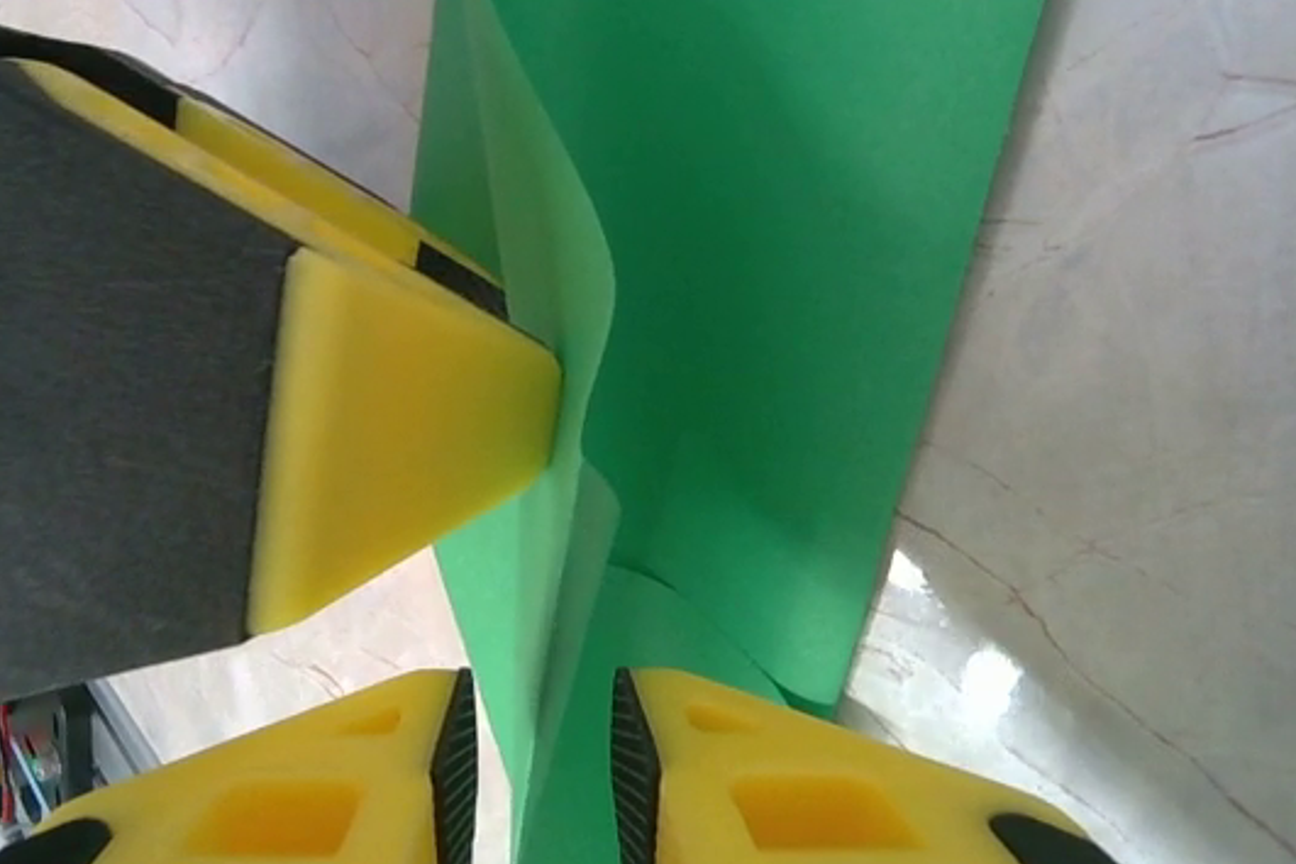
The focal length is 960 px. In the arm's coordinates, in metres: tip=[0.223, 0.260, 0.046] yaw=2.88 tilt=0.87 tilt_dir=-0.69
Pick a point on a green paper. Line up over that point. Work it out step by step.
Green paper: at (738, 23)
Spot straight below the gripper: (762, 612)
Offset right in the image: about -0.004 m
Offset up in the image: about 0.070 m
Image right, in the arm's axes = (cos(yaw), sin(yaw)) = (cos(2.88), sin(2.88)) = (-0.966, 0.259)
Image up, in the arm's axes = (-sin(yaw), cos(yaw)) = (-0.259, -0.966)
Move = offset right * image right + offset up * image up = -0.004 * (-0.966, 0.259) + 0.070 * (-0.259, -0.966) = (-0.014, -0.069) m
Target = tip + move = (0.223, 0.260) + (-0.014, -0.069) = (0.209, 0.191) m
Length of the move = sqrt((-0.014)^2 + (-0.069)^2) = 0.070 m
Already lined up (within 0.02 m)? 0.070 >= 0.02, so no
